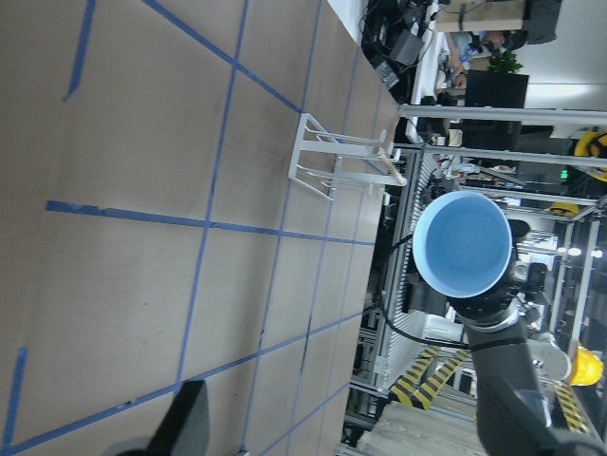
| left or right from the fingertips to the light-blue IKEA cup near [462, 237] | Right |
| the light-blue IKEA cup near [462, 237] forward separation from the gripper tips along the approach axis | 10.8 in |
